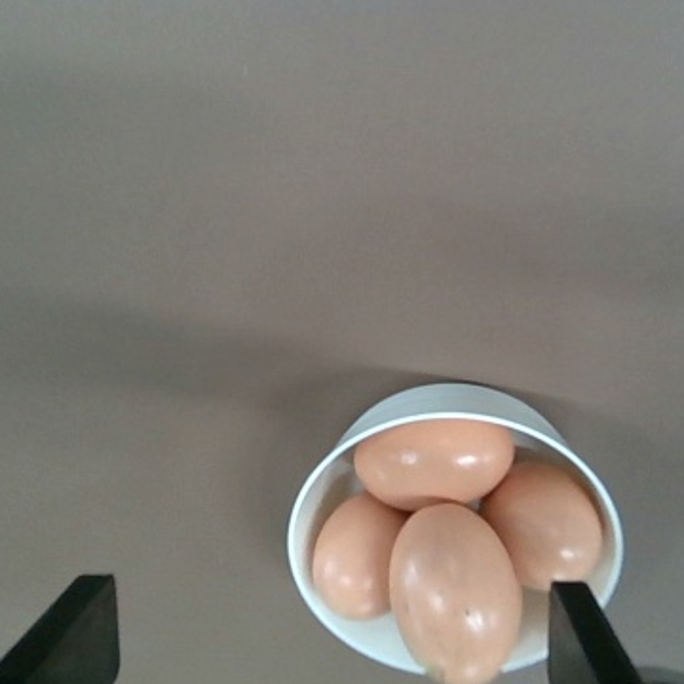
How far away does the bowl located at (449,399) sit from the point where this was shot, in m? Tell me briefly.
Depth: 0.259 m.
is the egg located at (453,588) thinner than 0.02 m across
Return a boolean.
false
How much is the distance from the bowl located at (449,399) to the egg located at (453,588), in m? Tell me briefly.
Straight line: 0.063 m.
